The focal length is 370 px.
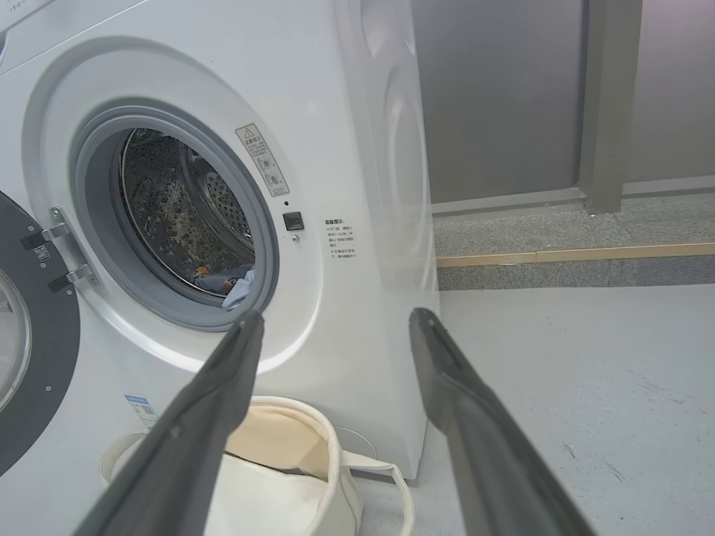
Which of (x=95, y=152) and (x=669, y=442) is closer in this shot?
(x=95, y=152)

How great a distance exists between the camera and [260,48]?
344 millimetres

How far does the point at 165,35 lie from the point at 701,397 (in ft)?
3.307

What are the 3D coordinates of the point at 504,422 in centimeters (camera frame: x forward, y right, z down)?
(7.1, 2.8, 3.0)

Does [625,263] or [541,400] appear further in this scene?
[625,263]

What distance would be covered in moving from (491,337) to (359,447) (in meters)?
0.483

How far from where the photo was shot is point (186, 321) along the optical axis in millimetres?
597

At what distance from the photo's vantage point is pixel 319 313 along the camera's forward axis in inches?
18.89

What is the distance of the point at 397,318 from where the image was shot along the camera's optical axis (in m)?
0.507

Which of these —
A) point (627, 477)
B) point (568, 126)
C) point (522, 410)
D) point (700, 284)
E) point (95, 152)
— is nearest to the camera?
point (95, 152)

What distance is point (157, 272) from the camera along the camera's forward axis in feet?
2.075

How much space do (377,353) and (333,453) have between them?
0.135 m

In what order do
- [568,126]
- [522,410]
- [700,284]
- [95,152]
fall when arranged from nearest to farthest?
1. [95,152]
2. [522,410]
3. [700,284]
4. [568,126]

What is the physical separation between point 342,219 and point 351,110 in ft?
0.369

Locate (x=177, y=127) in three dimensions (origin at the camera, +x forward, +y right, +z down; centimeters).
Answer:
(41.7, -21.3, -16.6)

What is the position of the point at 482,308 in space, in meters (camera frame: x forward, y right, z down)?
(1.040, 0.343, 0.113)

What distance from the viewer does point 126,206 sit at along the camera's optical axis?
597mm

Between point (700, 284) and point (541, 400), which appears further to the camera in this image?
point (700, 284)

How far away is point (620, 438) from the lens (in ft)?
2.104

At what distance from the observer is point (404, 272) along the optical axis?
1.820 feet

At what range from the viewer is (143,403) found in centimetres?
73.7

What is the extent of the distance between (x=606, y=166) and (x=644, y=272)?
1.079ft

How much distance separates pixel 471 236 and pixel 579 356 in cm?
46.8
